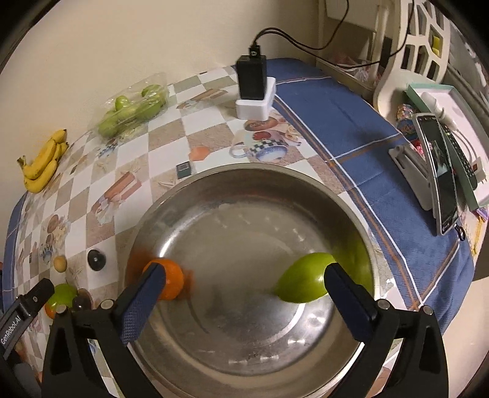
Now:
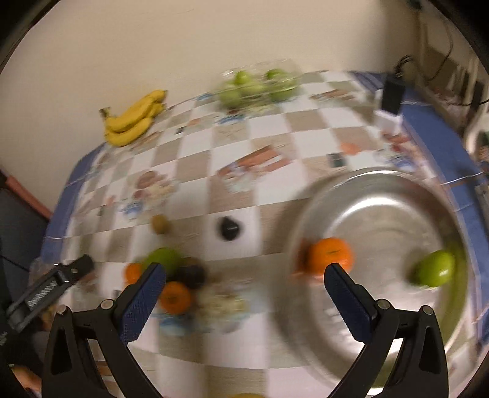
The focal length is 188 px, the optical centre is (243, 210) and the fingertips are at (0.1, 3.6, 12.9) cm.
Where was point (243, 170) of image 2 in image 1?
[108, 201]
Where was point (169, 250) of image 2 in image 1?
[67, 285]
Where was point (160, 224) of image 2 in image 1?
[60, 264]
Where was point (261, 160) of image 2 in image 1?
[121, 188]
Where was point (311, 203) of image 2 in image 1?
[138, 226]
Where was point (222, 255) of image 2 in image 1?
[98, 283]
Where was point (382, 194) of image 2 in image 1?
[230, 195]
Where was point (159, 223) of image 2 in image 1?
[59, 264]
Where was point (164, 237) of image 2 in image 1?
[65, 275]
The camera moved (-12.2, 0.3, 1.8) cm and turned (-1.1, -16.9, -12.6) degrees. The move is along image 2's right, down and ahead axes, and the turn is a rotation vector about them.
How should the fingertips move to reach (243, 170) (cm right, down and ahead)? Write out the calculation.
In image 1: (108, 201)
Lens distortion: too large to triangulate
Depth by eye ≈ 26.2 cm
Right of the camera ≈ 0.0 cm
Down from the camera ≈ -5.8 cm
From the fingertips = (right, down, depth) − fingertips = (0.0, -5.8, 26.2) − (0.1, 3.6, 12.9) = (-0.1, -9.4, 13.3) cm
Between the fingers? no
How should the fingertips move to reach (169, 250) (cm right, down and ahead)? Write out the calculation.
In image 1: (67, 285)
Lens distortion: too large to triangulate
Depth by eye ≈ 20.1 cm
Right of the camera ≈ -8.5 cm
Down from the camera ≈ 4.6 cm
From the fingertips = (right, down, depth) − fingertips = (-8.5, 4.6, 20.1) − (0.1, 3.6, 12.9) = (-8.6, 1.0, 7.2) cm
Between the fingers? no
